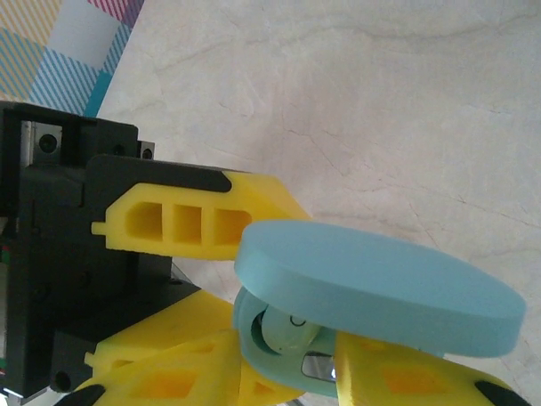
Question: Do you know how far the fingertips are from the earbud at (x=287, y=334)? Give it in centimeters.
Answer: About 0.4 cm

